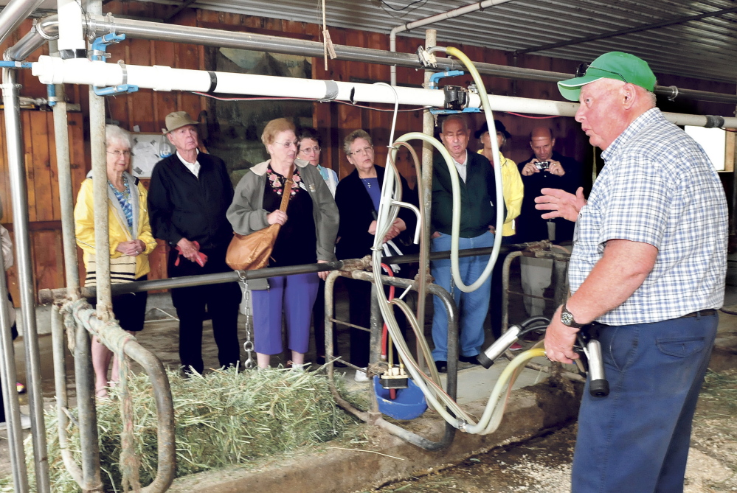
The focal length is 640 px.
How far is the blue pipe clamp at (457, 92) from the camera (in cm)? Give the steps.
Endpoints: (430, 108), (480, 109)
True span ≈ 22.9 cm
Apparent span = √((480 − 430)² + (109 − 108)²) = 50 px
Depth = focal length × true span ÷ apparent span = 640 × 22.9 ÷ 50 = 293.1 cm
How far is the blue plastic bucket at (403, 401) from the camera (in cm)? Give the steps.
Endpoints: (376, 399), (425, 399)
True span ≈ 23.6 cm
Apparent span = 425 − 376 = 49 px
Depth = focal length × true span ÷ apparent span = 640 × 23.6 ÷ 49 = 308.2 cm
